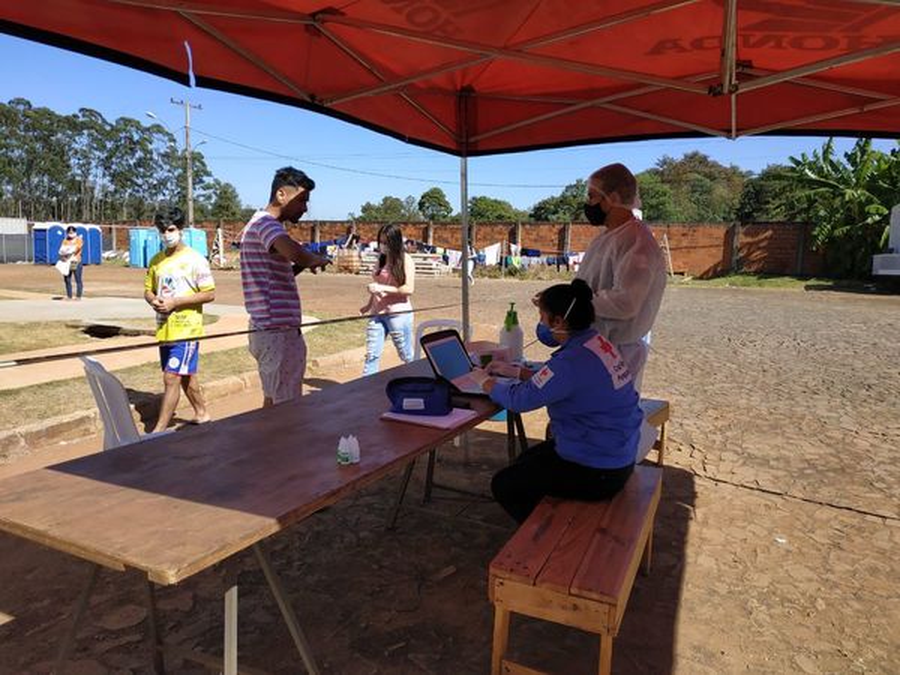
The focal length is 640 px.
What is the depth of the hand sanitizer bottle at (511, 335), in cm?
401.2
